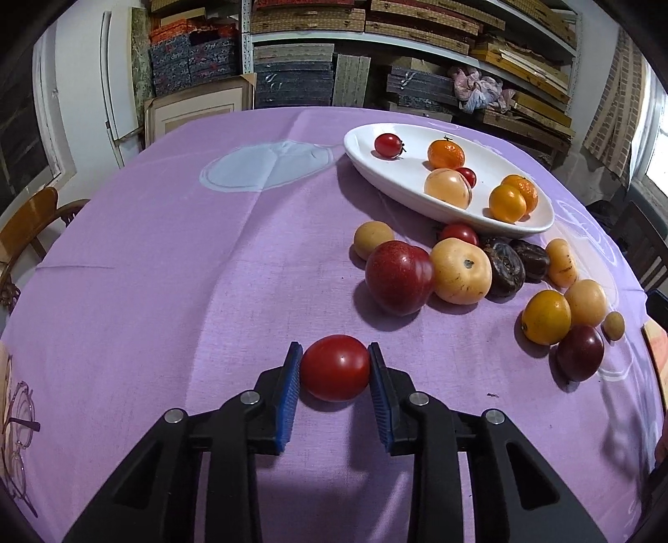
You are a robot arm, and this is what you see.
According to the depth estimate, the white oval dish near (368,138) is 11.4 in from the camera.
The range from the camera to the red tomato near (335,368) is 3.9 in.
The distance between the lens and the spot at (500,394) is 4.6 in.
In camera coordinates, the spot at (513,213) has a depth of 7.7 in.
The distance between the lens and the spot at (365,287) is 6.5 in.
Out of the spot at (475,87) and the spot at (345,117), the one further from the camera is the spot at (475,87).
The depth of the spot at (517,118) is 35.8 in.
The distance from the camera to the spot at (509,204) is 7.6 in.
